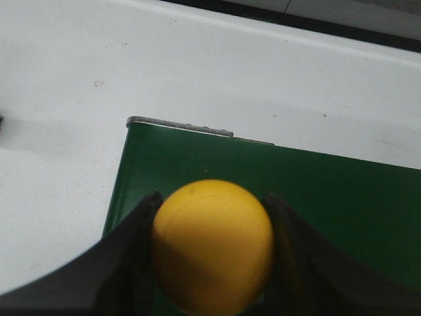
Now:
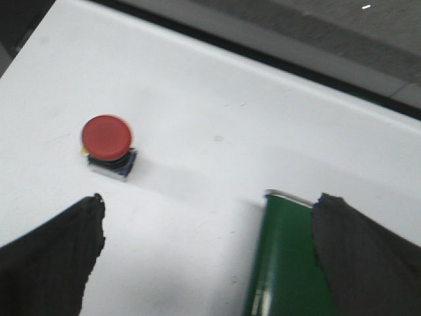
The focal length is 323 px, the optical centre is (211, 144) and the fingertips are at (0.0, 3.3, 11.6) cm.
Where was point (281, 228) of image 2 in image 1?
[141, 152]
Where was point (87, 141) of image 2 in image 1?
out of view
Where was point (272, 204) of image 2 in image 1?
[133, 131]
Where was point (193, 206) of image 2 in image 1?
[72, 159]
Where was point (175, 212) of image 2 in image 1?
[52, 168]
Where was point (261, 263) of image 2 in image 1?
[120, 188]
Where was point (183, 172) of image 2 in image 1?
[59, 126]
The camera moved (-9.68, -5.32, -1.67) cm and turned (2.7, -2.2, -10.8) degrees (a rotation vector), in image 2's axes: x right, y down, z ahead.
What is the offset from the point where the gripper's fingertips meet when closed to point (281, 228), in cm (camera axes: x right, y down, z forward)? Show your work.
Match in image 1: (141, 152)
Lens distortion: small
With the camera's turn undone = (141, 152) rotated by (-2.7, 2.2, 10.8) degrees = (152, 155)
Disparity in x = 152 − 281 = -129 px
Pixels from centre = 152 − 211 = -59 px
Depth = (focal length × move right − pixels from centre × move ahead) / disparity = (323 × (-9.68) − (-59) × (-1.67)) / (-129) = (-3126.64 − 98.53) / (-129) = -3225.17 / (-129) = 25.0 cm
Right of the camera = (x − centre x) × depth / focal length = (281 − 211) × 25.0 / 323 = 5.4 cm
Down from the camera = (y − centre y) × depth / focal length = (228 − 144) × 25.0 / 323 = 6.5 cm
From the fingertips = (right, down, depth) − fingertips = (5.4, 6.5, 25.0) − (0.0, 3.3, 11.6) = (5.4, 3.2, 13.4) cm
Between the fingers? no
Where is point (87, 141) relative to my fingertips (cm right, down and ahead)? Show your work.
Match in image 1: out of view, so can't triangulate
Depth ≈ 24.7 cm
Right of the camera = (x − centre x) × depth / focal length = (87 − 211) × 24.7 / 323 = -9.5 cm
Down from the camera = (y − centre y) × depth / focal length = (141 − 144) × 24.7 / 323 = -0.2 cm
From the fingertips = (right, down, depth) − fingertips = (-9.5, -0.2, 24.7) − (0.0, 3.3, 11.6) = (-9.5, -3.5, 13.1) cm
Between the fingers? no
